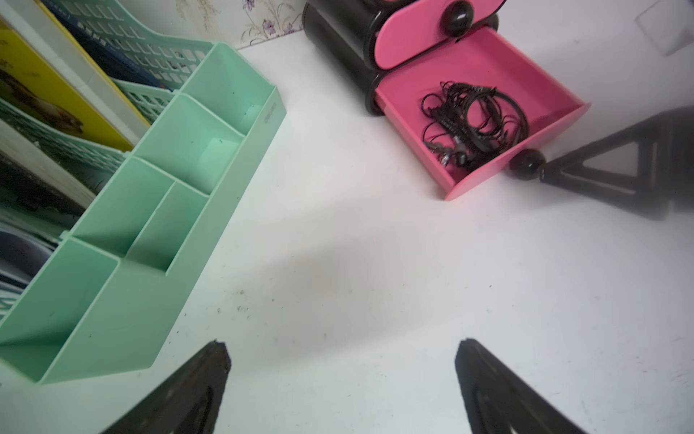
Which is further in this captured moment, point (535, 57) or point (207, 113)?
point (535, 57)

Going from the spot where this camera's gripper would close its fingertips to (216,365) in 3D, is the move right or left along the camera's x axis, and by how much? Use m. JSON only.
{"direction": "left", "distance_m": 0.046}

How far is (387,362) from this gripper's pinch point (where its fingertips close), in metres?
0.145

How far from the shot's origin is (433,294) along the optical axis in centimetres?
23.3

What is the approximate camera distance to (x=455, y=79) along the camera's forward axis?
0.321 m

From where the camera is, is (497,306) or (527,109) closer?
(497,306)

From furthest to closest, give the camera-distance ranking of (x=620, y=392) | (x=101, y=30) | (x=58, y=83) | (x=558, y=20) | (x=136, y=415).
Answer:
(x=558, y=20) → (x=101, y=30) → (x=58, y=83) → (x=620, y=392) → (x=136, y=415)

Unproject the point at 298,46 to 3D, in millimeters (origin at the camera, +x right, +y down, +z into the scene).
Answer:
(-76, -267, 413)

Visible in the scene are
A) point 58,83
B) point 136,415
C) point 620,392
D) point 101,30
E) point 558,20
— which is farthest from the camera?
point 558,20

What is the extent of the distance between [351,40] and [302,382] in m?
0.314

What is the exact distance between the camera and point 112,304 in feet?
0.610

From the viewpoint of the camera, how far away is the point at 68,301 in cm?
20.9

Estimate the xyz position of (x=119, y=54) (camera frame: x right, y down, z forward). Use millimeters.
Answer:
(-267, -180, 291)

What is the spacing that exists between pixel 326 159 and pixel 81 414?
33.6 cm

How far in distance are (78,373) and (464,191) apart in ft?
1.173

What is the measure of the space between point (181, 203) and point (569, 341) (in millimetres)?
381

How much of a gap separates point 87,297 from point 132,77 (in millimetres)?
257

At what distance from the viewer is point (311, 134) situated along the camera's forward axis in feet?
1.087

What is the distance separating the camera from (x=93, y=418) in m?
0.221

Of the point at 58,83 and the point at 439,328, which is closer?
the point at 439,328

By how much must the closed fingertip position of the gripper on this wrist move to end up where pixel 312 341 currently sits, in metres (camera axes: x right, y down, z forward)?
(-0.028, 0.062, 0.133)

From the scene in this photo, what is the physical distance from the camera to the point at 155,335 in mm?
230

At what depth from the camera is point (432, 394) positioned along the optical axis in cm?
20.3

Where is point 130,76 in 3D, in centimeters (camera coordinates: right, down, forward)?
(-27.3, -16.5, 31.3)

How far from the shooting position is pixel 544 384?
196mm

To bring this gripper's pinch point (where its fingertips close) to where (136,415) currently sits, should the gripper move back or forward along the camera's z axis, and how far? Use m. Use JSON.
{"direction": "back", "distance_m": 0.034}

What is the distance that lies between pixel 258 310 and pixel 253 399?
0.070 m
